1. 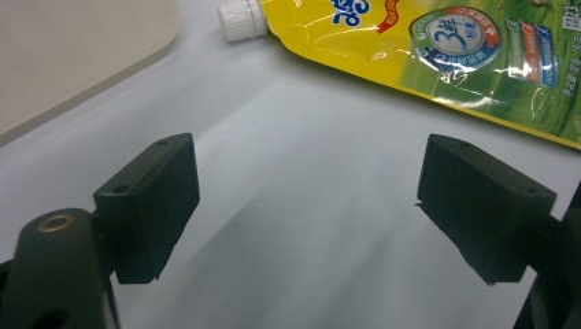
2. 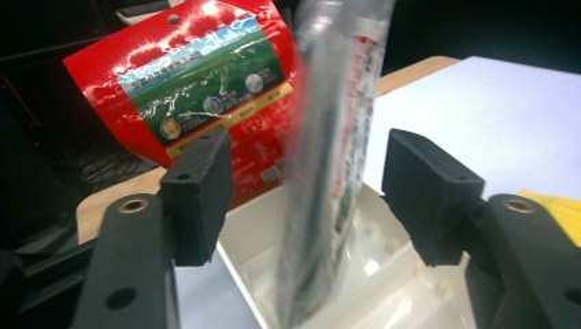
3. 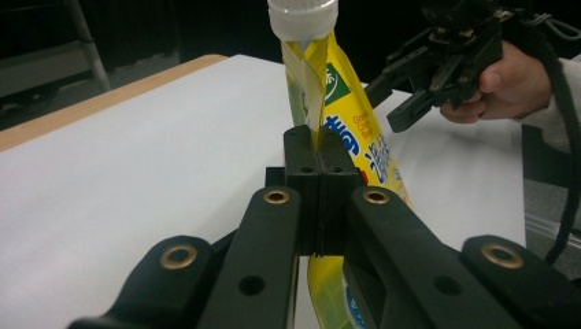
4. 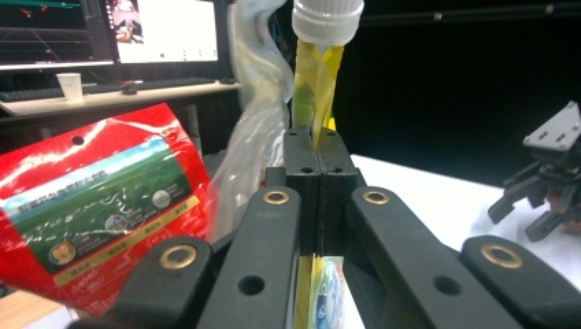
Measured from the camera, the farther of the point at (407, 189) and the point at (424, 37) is the point at (424, 37).
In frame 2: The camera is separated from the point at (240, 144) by 23.4 cm.
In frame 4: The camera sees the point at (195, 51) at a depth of 165.4 cm.
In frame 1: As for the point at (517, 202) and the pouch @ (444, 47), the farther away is the pouch @ (444, 47).
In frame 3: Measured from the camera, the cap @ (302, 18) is 9.0 cm away.
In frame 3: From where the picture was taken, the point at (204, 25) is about 124.1 cm away.
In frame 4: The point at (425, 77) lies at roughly 83.5 cm from the camera.
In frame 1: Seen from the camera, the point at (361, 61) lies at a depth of 14.7 cm.
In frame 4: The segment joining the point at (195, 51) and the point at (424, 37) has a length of 126.4 cm.
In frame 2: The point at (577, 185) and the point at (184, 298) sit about 40.6 cm from each other.
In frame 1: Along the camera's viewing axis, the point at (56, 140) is 13.1 cm out.
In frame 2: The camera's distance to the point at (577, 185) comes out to 30.9 cm.
